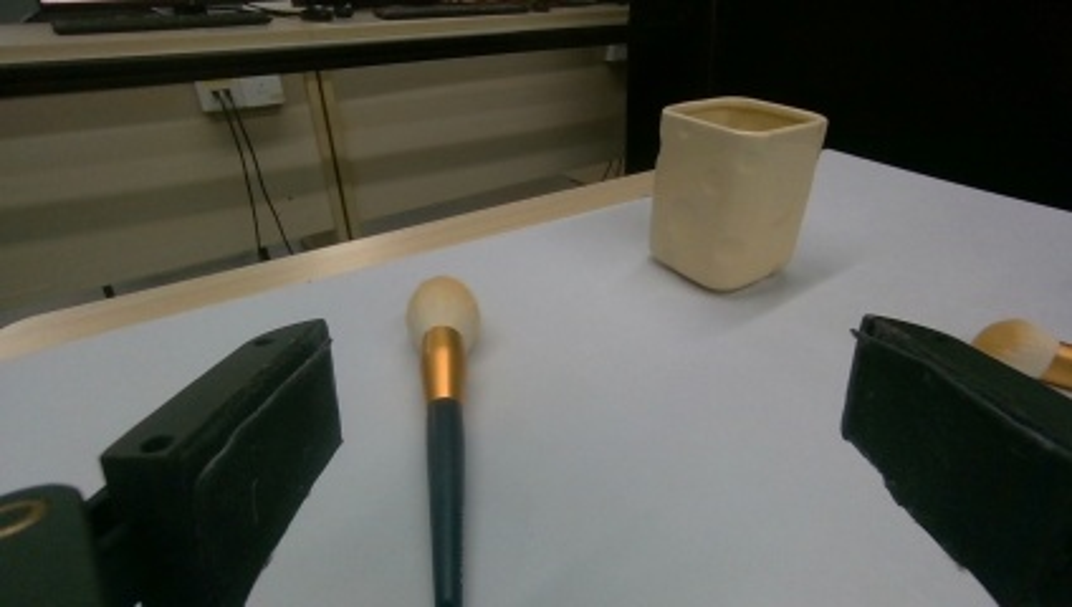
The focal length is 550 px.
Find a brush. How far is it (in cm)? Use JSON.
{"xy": [1010, 340], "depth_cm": 28.8}
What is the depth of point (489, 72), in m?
1.559
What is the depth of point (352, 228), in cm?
154.5
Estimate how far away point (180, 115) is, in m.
1.191
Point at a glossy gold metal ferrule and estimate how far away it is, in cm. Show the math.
Location: (441, 347)
Edge pixels: (423, 364), (463, 364)
Apparent size = 463 - 423 = 40 px
Real size ≈ 2.0 cm
Depth = focal length * real size / apparent size = 550 * 2.0 / 40 = 27.5 cm
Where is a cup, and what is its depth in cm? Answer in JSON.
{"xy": [742, 145], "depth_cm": 31.1}
